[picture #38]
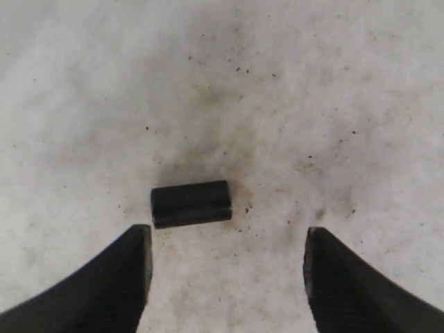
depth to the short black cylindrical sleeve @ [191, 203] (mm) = 144
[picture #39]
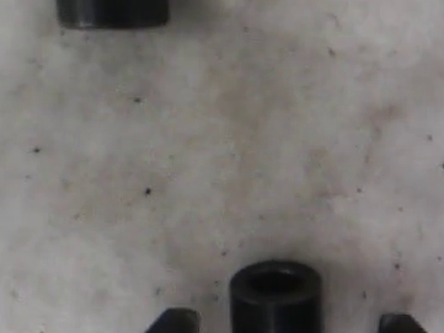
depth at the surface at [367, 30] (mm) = 110
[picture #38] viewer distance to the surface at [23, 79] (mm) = 145
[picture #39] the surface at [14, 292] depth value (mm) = 127
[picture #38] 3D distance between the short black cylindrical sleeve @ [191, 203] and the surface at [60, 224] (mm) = 62
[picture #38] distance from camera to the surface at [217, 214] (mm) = 146
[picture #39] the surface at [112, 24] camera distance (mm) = 96
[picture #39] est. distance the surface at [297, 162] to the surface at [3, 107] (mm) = 55
